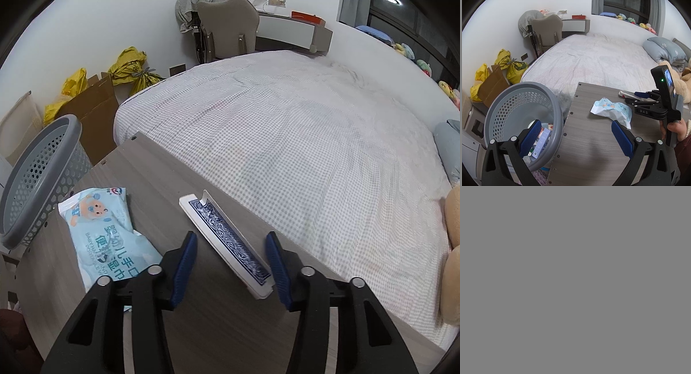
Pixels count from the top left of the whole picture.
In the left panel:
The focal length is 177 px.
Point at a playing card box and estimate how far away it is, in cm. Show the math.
Position in the image: (227, 241)
Edges: (217, 253), (241, 233)
Apparent size = √((241 − 217)² + (253 − 233)²) = 31 px
Physical size ≈ 2.2 cm
Depth = focal length × physical size ÷ apparent size = 177 × 2.2 ÷ 31 = 12.6 cm
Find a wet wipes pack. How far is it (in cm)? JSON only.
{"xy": [106, 239], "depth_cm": 9.0}
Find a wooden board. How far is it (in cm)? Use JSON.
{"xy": [201, 316], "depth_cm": 9.7}
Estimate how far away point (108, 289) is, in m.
0.057
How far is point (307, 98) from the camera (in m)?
0.433
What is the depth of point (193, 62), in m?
1.253
